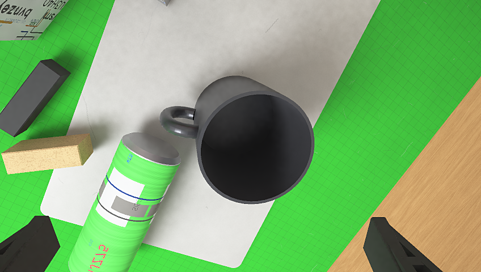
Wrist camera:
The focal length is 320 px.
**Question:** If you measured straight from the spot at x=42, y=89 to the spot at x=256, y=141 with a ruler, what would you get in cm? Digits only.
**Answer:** 18.8

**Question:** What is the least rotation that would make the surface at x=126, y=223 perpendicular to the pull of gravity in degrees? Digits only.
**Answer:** 10

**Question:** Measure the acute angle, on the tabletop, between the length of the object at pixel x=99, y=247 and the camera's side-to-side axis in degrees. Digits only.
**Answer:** 63

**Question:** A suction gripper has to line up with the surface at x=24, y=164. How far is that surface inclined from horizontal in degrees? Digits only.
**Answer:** 0

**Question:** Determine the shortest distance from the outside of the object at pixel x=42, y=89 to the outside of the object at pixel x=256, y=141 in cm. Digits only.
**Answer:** 8.4

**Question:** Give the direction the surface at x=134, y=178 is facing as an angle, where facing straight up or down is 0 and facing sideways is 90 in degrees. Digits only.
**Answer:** 10

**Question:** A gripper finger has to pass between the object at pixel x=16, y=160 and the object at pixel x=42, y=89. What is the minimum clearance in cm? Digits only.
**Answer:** 0.8

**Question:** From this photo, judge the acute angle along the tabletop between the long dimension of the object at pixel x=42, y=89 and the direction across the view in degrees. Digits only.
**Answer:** 48

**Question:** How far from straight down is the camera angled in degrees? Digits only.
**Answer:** 20

